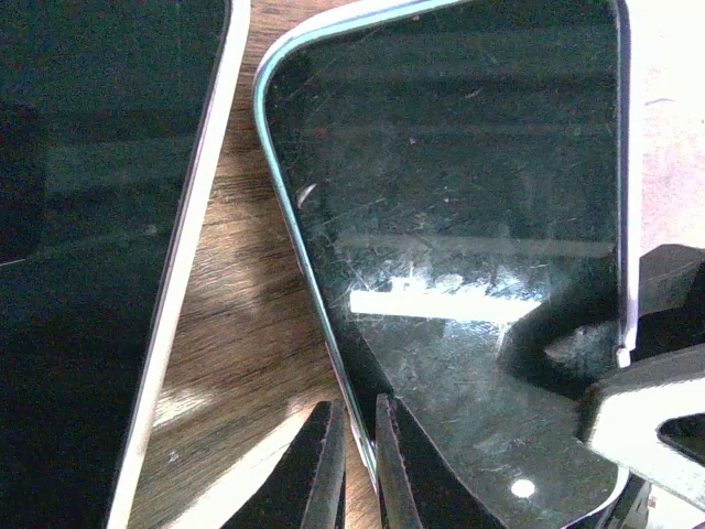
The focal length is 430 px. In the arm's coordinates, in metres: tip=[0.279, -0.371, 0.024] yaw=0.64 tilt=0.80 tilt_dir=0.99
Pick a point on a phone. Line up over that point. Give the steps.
Phone: pixel (448, 146)
Spot straight below the gripper: (351, 421)
Error right in the image ≈ 0.014 m
Error up in the image ≈ 0.058 m
Image right, in the arm's axes = (cos(yaw), sin(yaw)) = (cos(0.64), sin(0.64)) = (0.802, 0.597)
Image up, in the arm's axes = (-sin(yaw), cos(yaw)) = (-0.597, 0.802)
Move = error right × image right + error up × image up = 0.014 × (0.802, 0.597) + 0.058 × (-0.597, 0.802) = (-0.023, 0.055) m
New position = tip + move = (0.279, -0.371) + (-0.023, 0.055) = (0.256, -0.316) m
Distance to move = √((-0.023)² + 0.055²) = 0.060 m
Lined up before the move (within 0.02 m)? 0.060 ≥ 0.02, so no
